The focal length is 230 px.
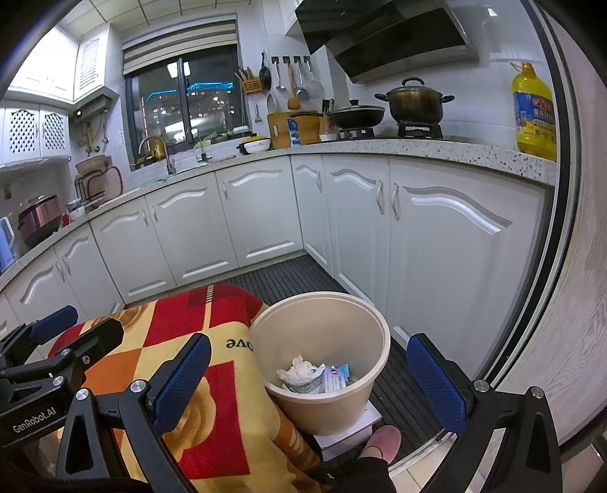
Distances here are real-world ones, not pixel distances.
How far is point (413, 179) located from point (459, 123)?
2.119 feet

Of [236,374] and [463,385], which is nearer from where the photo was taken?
[463,385]

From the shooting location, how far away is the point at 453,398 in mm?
62

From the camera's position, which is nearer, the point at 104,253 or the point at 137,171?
the point at 104,253

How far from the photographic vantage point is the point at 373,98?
1174 millimetres

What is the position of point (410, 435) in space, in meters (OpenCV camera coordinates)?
(0.326, 0.518, 0.538)

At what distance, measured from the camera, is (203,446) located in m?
0.183

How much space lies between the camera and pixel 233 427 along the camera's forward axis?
20.7 centimetres

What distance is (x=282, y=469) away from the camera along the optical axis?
0.197 metres

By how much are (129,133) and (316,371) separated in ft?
7.198

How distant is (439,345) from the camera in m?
0.599

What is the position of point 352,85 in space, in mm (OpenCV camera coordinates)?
(337, -1326, 1276)

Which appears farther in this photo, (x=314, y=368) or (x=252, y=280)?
(x=252, y=280)

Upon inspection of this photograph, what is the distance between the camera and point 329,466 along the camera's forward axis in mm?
506

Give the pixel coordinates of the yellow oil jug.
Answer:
(535, 114)

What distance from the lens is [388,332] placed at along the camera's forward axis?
0.388m

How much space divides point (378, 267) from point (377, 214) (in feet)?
0.660

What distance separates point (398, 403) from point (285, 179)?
1.336 metres
